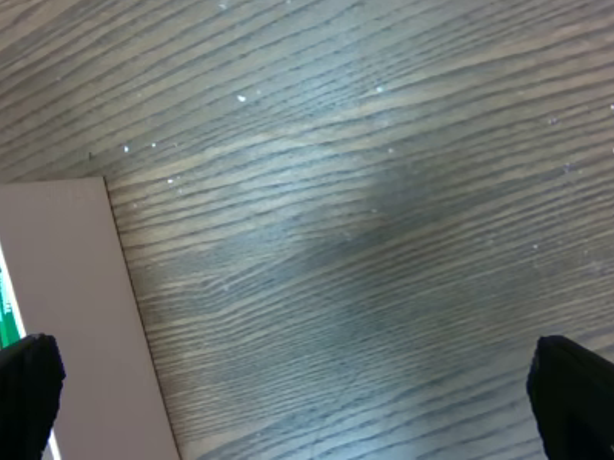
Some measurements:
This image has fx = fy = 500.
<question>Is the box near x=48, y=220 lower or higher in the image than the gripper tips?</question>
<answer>Higher.</answer>
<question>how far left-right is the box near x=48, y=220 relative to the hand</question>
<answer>4.5 inches to the left.</answer>
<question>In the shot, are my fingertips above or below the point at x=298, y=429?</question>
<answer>Above.</answer>
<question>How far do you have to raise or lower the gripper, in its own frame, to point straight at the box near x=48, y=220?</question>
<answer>1.7 inches down.</answer>
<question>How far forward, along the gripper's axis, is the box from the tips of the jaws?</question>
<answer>5.3 inches.</answer>
